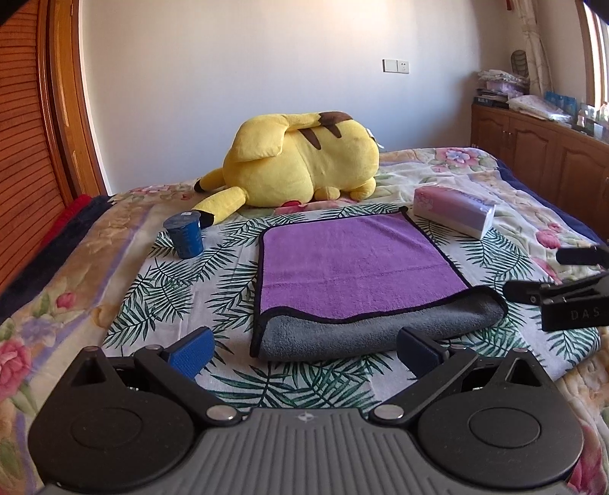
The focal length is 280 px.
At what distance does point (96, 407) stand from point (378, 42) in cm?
175.8

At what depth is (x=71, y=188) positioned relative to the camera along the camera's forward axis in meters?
0.578

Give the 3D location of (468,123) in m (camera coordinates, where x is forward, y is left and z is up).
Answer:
(1.468, -1.050, 0.912)

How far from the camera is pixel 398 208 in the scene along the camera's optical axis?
0.542 meters

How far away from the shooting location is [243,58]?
1182mm

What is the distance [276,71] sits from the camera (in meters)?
1.249

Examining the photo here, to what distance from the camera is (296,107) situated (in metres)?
1.377

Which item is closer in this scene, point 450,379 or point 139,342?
point 450,379

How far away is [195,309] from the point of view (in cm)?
33.5

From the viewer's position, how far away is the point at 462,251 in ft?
1.311

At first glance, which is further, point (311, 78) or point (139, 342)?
point (311, 78)

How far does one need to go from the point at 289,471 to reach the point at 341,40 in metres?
1.690

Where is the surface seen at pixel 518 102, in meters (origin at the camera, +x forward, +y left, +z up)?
(1.015, -1.132, 0.863)

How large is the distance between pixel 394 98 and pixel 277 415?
1.724 m

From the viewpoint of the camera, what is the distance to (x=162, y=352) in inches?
3.70

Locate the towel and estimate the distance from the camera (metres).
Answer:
(362, 266), 0.380 metres

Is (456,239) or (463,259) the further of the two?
(456,239)

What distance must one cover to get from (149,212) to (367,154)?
550 millimetres

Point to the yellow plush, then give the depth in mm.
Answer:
(304,156), 596 mm

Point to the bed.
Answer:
(160, 289)
